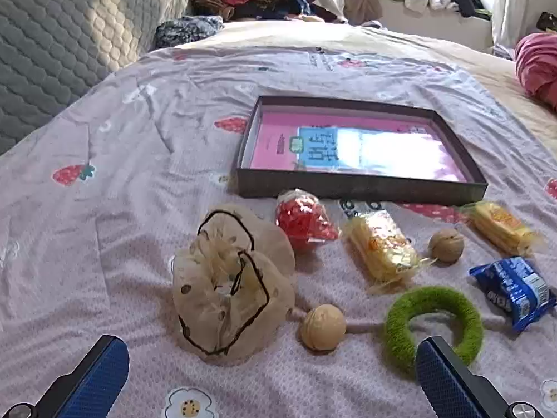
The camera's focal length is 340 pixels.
[request] If the image were flipped vertically, which would be further left, the blue cookie pack seen at (514, 291) or the beige scrunchie seen at (231, 286)?
[reply] the beige scrunchie
[request] If we want the beige scrunchie seen at (231, 286) and the green scrunchie seen at (433, 327) less likely to touch, which way should the green scrunchie seen at (433, 327) be nudged sideways in the picture, left or right?
[reply] right
